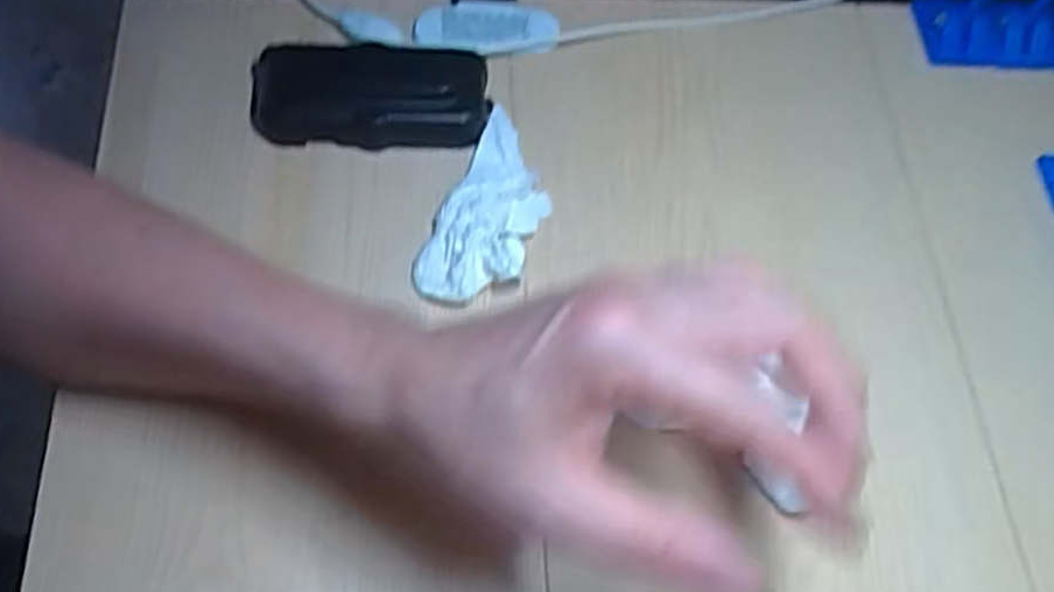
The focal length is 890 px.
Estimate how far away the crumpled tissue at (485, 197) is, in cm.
39.5
